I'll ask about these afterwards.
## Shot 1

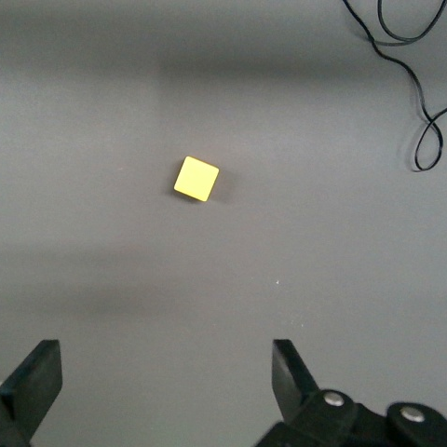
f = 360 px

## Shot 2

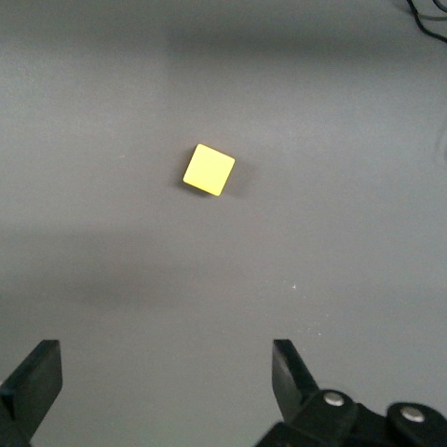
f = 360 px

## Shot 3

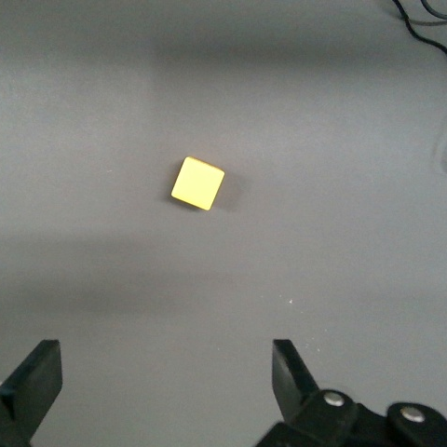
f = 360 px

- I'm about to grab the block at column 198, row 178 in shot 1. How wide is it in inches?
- 2.1 inches.
